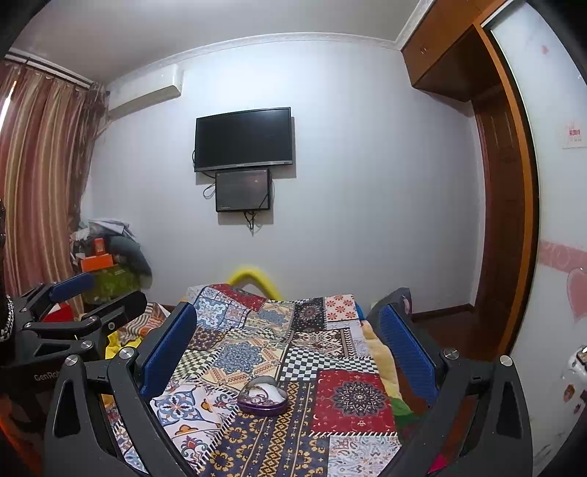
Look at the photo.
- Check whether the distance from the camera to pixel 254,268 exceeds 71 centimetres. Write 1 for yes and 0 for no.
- 1
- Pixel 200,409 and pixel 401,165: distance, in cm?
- approx. 182.1 centimetres
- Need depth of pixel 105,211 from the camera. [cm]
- approx. 167.7 centimetres
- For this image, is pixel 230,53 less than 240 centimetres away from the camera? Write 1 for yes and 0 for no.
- 1
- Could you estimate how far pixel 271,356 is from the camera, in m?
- approx. 0.538 metres
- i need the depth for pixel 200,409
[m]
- approx. 0.330 metres
